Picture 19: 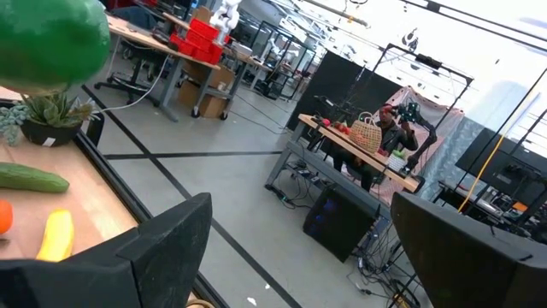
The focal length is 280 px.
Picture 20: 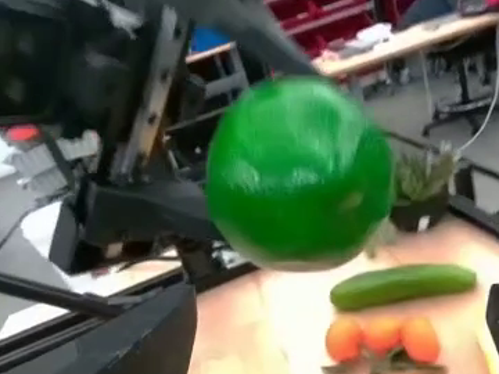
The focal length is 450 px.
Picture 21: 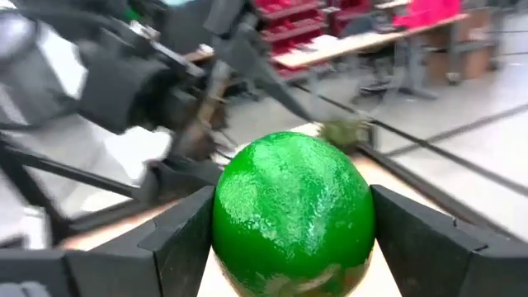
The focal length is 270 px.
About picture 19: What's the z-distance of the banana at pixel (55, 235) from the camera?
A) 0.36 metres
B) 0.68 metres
A)
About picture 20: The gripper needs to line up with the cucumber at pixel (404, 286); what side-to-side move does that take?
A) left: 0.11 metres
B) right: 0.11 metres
B)
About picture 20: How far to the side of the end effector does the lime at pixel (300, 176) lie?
left: 0.01 metres
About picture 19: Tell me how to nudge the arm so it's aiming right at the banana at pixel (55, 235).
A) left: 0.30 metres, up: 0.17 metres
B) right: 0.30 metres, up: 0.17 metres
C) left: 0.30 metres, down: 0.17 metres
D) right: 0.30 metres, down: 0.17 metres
C)
